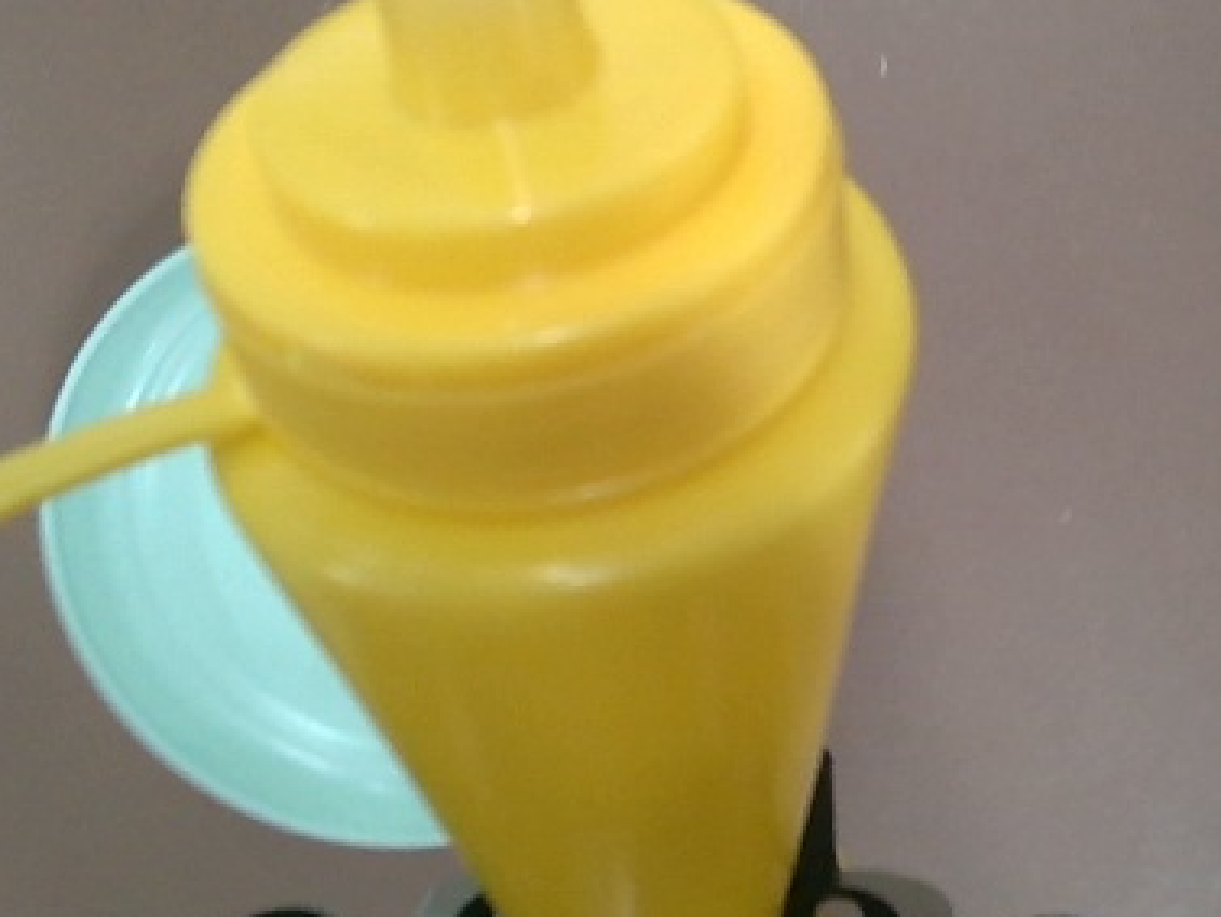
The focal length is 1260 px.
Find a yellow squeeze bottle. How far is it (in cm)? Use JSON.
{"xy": [565, 299], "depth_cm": 6.6}
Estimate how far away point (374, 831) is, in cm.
38.7
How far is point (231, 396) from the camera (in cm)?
7.4
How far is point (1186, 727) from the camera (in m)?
0.406
